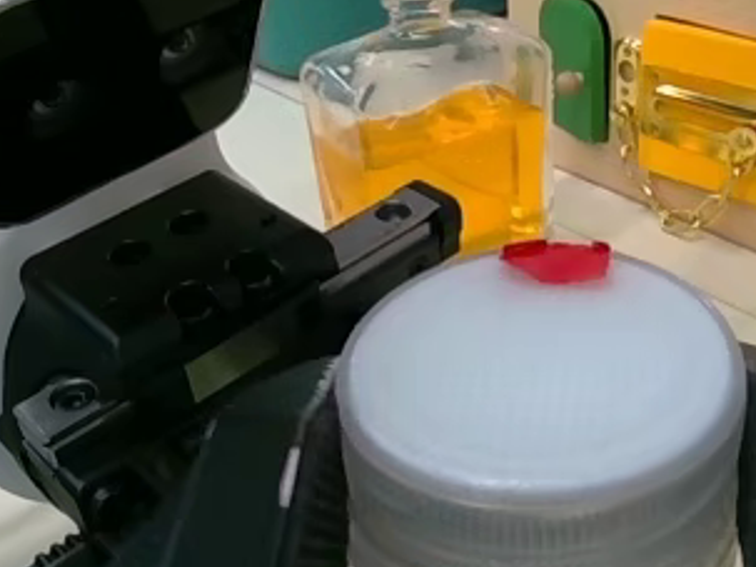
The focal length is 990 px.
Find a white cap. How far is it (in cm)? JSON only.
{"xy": [542, 433], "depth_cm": 8.2}
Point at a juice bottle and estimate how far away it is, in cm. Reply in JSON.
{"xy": [435, 96], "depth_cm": 37.8}
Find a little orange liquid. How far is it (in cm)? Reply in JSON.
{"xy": [475, 143], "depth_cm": 38.9}
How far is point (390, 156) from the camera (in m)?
0.38
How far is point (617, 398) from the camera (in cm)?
8.5
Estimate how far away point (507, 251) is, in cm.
10.4
